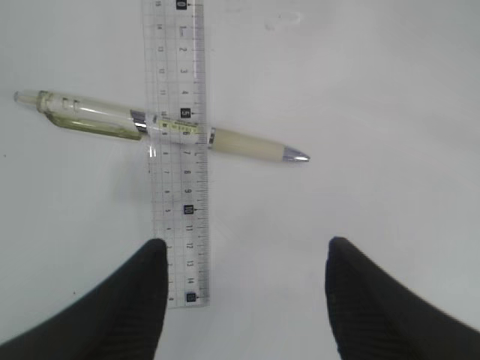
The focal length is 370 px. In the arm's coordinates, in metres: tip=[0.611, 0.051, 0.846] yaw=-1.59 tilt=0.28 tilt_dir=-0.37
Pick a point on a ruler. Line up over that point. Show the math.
Ruler: pixel (175, 118)
Going straight down, the gripper lands at: (231, 209)
Offset right in the picture ~ -0.028 m
Offset up in the picture ~ 0.049 m
Picture right, in the arm's axes = (cos(yaw), sin(yaw)) = (cos(-1.59), sin(-1.59)) = (-0.019, -1.000)
Picture up, in the arm's axes = (-sin(yaw), cos(yaw)) = (1.000, -0.019)
Move = offset right * picture right + offset up * picture up = -0.028 * (-0.019, -1.000) + 0.049 * (1.000, -0.019) = (0.050, 0.027) m
New position = tip + move = (0.611, 0.051) + (0.050, 0.027) = (0.661, 0.078) m
Length of the move = sqrt(0.050**2 + 0.027**2) = 0.057 m
Lined up already (within 0.02 m)? 0.057 >= 0.02, so no
